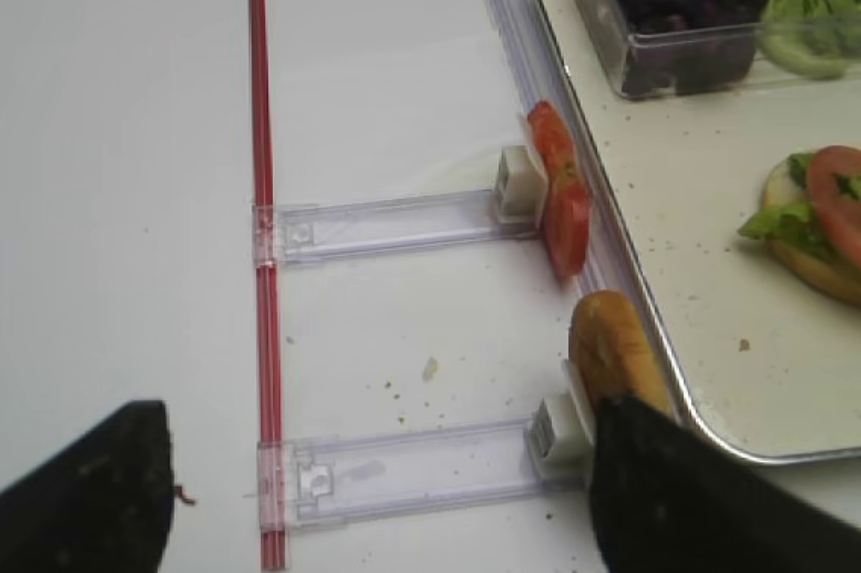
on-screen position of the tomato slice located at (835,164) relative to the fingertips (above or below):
above
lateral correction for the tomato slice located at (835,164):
right
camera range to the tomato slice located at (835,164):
37.9 centimeters
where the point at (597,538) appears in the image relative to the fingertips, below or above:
below
